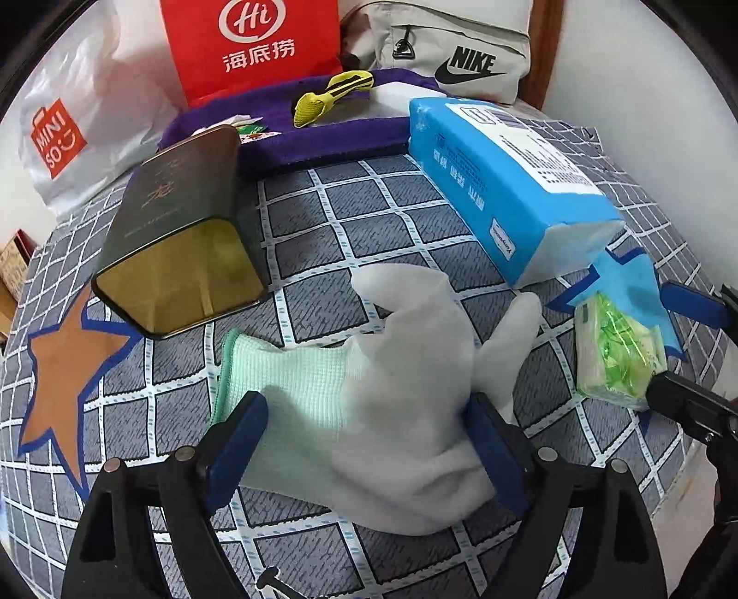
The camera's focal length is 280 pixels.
### In this image, is the dark green tin near column 184, row 220 over 0.048 m away from the camera? Return JSON.
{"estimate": true}

### Of the two, the purple cloth near column 323, row 133 and the large blue tissue box near column 502, row 184, which one is farther back? Return JSON.
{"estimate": "purple cloth"}

### Distance of the spot at column 579, row 303 from the lens in meters? Round it. Return JSON.
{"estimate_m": 0.14}

